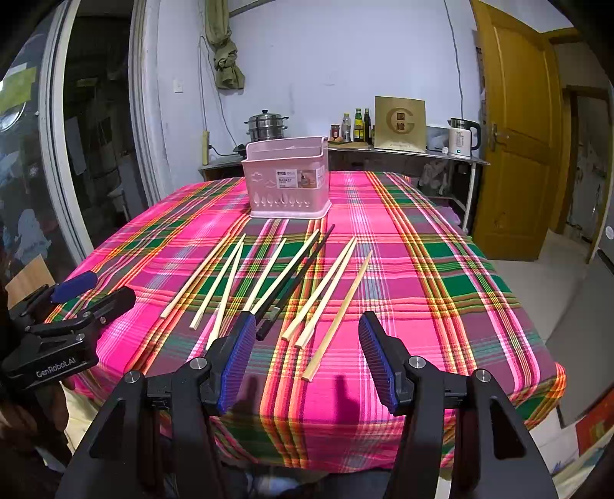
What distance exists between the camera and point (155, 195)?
1202 mm

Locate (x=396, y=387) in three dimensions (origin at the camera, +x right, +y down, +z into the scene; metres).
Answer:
(0.030, 0.043, 0.065)

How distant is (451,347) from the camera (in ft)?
0.537

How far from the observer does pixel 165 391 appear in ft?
0.202

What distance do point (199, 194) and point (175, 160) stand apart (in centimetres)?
78.2

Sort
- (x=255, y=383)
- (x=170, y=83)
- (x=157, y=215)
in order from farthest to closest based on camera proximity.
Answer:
(x=170, y=83) → (x=157, y=215) → (x=255, y=383)

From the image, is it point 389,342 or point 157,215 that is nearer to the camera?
point 389,342

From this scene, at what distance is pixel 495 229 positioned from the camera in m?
1.243

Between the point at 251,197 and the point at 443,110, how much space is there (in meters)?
1.673

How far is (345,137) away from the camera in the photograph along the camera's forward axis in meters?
1.514

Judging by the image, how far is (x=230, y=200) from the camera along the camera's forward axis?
0.552 meters

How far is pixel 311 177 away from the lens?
0.369 metres

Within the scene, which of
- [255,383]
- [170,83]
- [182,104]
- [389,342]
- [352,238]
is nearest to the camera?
[389,342]

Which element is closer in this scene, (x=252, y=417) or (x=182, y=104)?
(x=252, y=417)

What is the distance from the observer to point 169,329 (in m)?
0.206

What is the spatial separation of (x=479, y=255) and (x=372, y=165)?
1414 mm

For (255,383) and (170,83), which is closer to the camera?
(255,383)

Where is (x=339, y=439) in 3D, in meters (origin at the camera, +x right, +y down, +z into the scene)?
(0.024, 0.129, 0.130)

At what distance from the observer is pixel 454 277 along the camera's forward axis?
23.9cm

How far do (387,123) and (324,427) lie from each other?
133.8cm

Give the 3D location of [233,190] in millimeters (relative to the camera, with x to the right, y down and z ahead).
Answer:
(-201, -188, 625)

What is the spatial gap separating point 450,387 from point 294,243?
0.285 m

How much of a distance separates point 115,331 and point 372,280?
1.003ft
